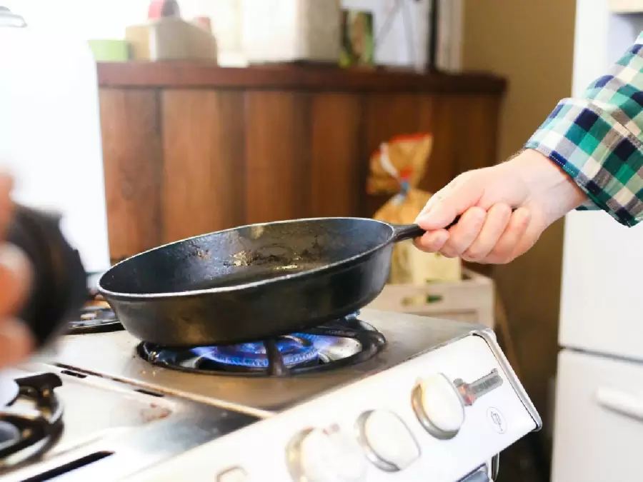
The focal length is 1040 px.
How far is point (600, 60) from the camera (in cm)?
125.3
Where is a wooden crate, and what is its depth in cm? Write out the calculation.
Position in the image: (442, 298)
Edge pixels: (374, 300), (494, 300)
Span in pixels = 494 - 374 = 120 px
Physical span ≈ 17.2 cm
Distance = focal length × physical span / span in pixels = 1040 × 17.2 / 120 = 149.1 cm
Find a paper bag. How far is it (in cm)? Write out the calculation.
Position in the image: (406, 206)
Edge pixels: (394, 138), (424, 282)
Span in pixels = √((424 - 394)² + (282 - 138)²) = 147 px
Physical span ≈ 22.1 cm
Distance = focal length × physical span / span in pixels = 1040 × 22.1 / 147 = 156.4 cm
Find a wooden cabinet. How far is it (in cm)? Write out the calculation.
Position in the image: (269, 143)
Edge pixels: (103, 160), (498, 111)
Span in pixels = √((498 - 103)² + (160 - 111)²) = 398 px
Physical span ≈ 57.8 cm
Distance = focal length × physical span / span in pixels = 1040 × 57.8 / 398 = 151.0 cm
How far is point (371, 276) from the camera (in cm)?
93.6
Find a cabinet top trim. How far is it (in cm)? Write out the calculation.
Position in the image: (295, 78)
Edge pixels: (98, 73), (504, 84)
Span in pixels = √((504 - 98)² + (84 - 73)²) = 406 px
Physical span ≈ 59.1 cm
Distance = focal length × physical span / span in pixels = 1040 × 59.1 / 406 = 151.4 cm
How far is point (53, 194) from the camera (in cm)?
118.3
